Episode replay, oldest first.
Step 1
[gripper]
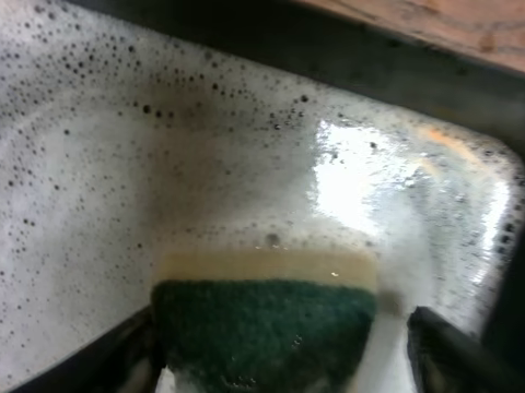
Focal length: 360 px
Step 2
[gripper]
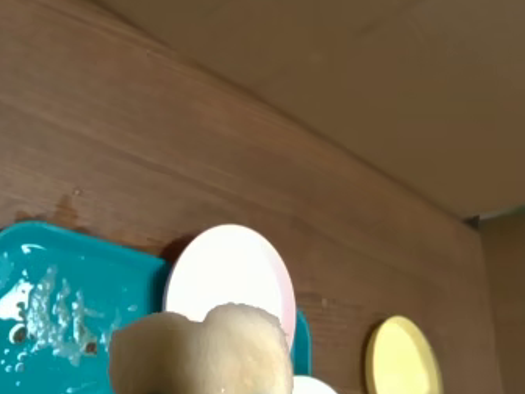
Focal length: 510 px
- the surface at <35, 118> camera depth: 18 inches
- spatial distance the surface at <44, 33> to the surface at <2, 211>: 8 inches
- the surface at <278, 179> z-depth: 28 inches
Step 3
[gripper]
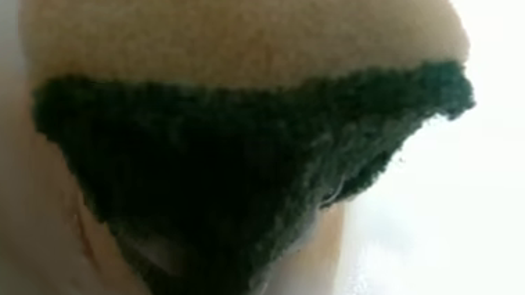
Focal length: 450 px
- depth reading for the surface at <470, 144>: 4 inches
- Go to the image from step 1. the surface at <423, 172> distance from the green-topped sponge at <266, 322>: 2 inches
